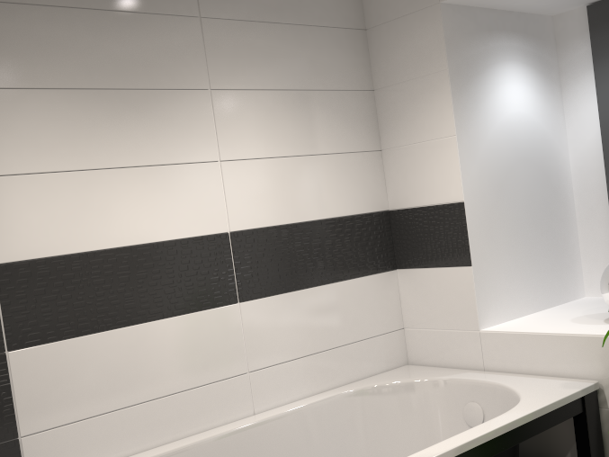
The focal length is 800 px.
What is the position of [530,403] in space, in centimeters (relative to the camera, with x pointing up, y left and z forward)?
(-62, -80, 276)

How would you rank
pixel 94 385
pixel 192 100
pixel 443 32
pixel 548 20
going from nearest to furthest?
pixel 94 385
pixel 192 100
pixel 443 32
pixel 548 20

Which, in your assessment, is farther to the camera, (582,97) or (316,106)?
(582,97)

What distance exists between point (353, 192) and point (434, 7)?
2.83 ft

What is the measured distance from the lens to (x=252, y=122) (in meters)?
3.25

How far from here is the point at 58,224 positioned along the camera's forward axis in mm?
2727

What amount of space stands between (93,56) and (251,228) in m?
0.88

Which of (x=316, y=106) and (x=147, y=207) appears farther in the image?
(x=316, y=106)

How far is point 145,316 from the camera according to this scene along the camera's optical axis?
2.90m

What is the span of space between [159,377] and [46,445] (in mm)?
452

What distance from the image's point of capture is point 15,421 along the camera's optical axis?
2.59 metres

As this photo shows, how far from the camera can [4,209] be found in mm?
2618

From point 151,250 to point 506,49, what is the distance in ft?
6.10

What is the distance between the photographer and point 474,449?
2483 millimetres

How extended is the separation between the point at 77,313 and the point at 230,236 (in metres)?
0.68

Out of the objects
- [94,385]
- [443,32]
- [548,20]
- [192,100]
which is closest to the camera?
[94,385]

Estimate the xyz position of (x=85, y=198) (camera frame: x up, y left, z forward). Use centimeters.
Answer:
(10, 75, 279)

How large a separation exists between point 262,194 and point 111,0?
0.92 m

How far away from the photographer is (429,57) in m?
3.42

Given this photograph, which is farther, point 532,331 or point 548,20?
point 548,20

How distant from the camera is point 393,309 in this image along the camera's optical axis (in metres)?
3.69

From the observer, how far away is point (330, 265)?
346cm

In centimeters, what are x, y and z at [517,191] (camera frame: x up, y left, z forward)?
(17, -97, 360)
